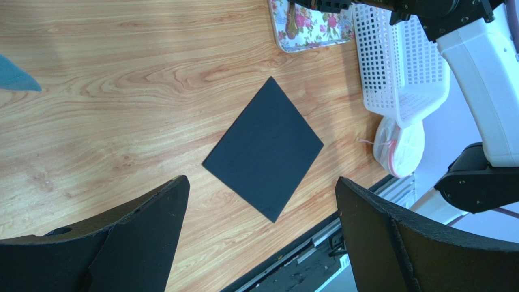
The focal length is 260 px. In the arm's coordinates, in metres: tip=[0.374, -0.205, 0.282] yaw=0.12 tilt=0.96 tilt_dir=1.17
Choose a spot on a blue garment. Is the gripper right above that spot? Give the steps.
Blue garment: pixel (17, 80)
Where the gripper would land: (152, 147)
Offset right in the image ≈ -0.120 m
Offset up in the image ≈ 0.061 m
Image right, in the arm's axes = (cos(yaw), sin(yaw)) = (cos(0.12), sin(0.12)) = (0.993, 0.120)
Image up, in the arm's axes = (-sin(yaw), cos(yaw)) = (-0.120, 0.993)
Move = offset right · image right + offset up · image up = -0.120 · (0.993, 0.120) + 0.061 · (-0.120, 0.993) = (-0.126, 0.046) m
Target = tip + move = (0.374, -0.205) + (-0.126, 0.046) = (0.248, -0.159) m
Length of the move = √((-0.126)² + 0.046²) = 0.134 m
Lined up (within 0.02 m)? 0.134 ≥ 0.02, so no
